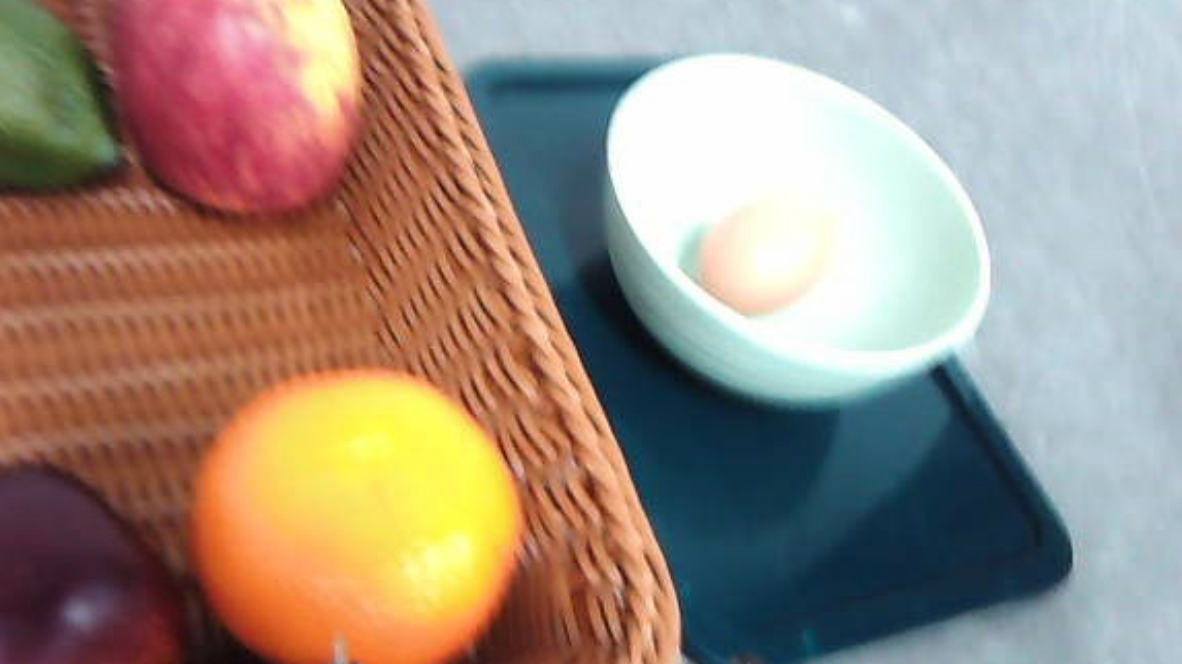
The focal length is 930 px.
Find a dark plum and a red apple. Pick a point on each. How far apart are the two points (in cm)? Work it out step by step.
Dark plum: pixel (1, 629), depth ≈ 17.7 cm
Red apple: pixel (238, 83), depth ≈ 26.2 cm
Offset across the image ≈ 13.8 cm
Depth offset = 26.2 - 17.7 = 8.5 cm
Straight-line distance = sqrt(offset across the image^2 + depth offset^2) = sqrt(13.8^2 + 8.5^2) = 16.2 cm
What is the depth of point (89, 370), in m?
0.272
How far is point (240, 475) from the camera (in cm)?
21.1
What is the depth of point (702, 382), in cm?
34.6
